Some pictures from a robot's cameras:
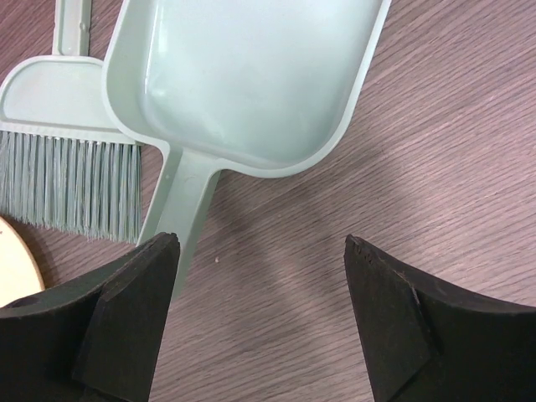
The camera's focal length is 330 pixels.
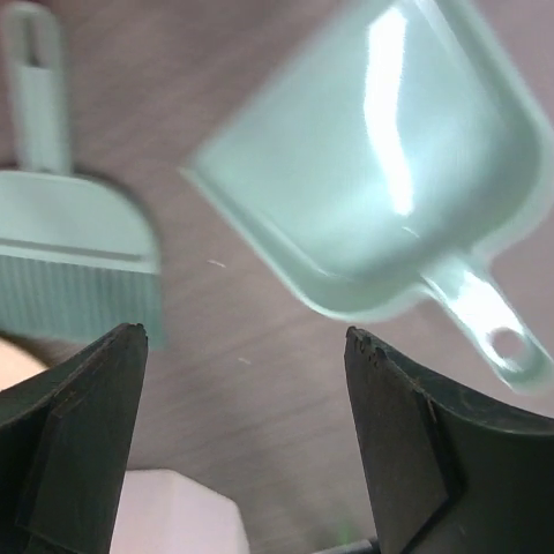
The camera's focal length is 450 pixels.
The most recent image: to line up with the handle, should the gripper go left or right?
Left.

